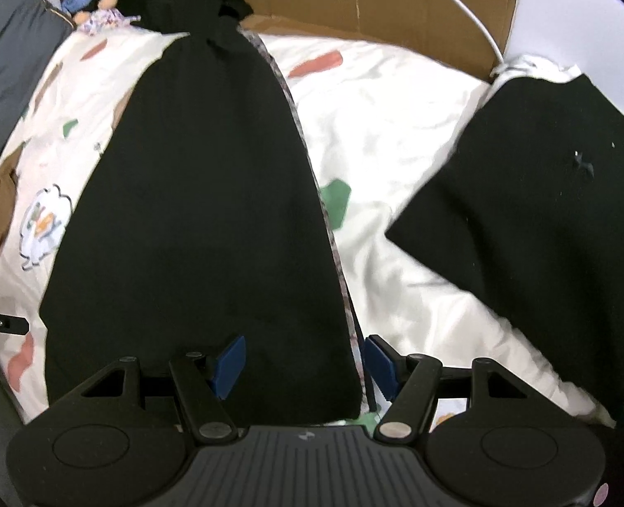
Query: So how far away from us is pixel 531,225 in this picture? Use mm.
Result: About 183 mm from the camera.
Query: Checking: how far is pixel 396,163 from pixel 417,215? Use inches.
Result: About 2.6 in, straight-line.
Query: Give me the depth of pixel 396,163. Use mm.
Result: I'd estimate 281 mm.
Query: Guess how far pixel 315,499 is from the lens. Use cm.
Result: I'd estimate 3.7 cm.
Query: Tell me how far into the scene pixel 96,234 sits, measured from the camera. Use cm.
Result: 28.7 cm from the camera.
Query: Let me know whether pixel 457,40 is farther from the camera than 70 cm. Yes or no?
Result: no
